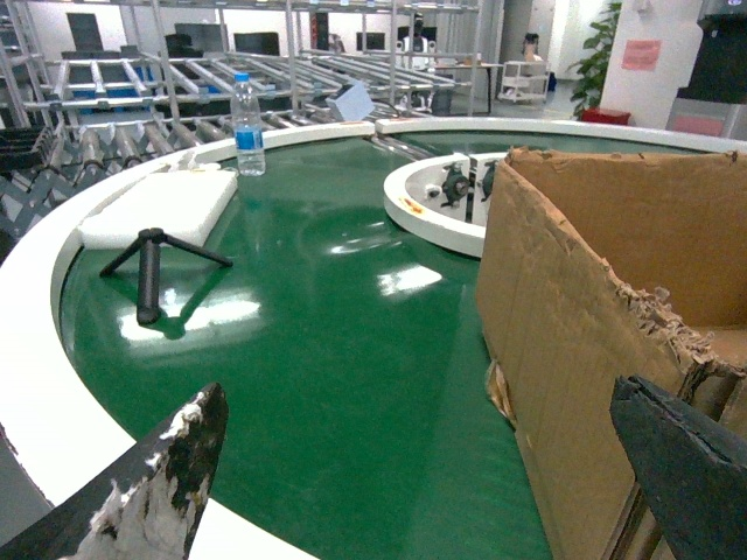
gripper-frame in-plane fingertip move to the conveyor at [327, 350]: Left by 67 millimeters and down by 239 millimeters.
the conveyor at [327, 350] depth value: 500 millimeters.
